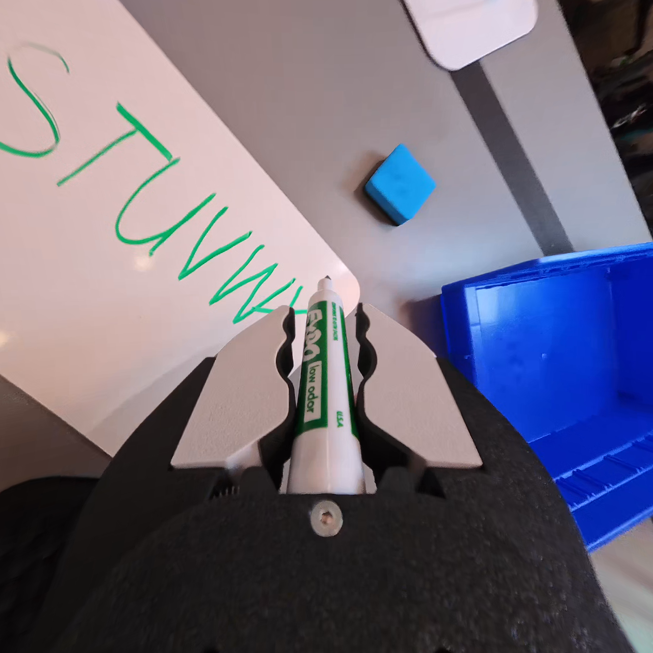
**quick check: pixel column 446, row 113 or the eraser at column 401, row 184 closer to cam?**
the eraser at column 401, row 184

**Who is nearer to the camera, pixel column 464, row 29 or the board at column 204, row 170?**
the board at column 204, row 170

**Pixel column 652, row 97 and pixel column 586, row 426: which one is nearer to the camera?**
pixel column 586, row 426

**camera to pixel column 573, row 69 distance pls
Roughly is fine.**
333 millimetres

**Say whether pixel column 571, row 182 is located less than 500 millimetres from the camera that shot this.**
yes

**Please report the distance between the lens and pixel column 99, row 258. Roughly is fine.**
193 millimetres

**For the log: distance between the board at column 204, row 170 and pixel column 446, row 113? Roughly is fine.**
246 millimetres

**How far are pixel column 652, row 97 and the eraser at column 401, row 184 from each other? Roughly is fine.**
1849 millimetres

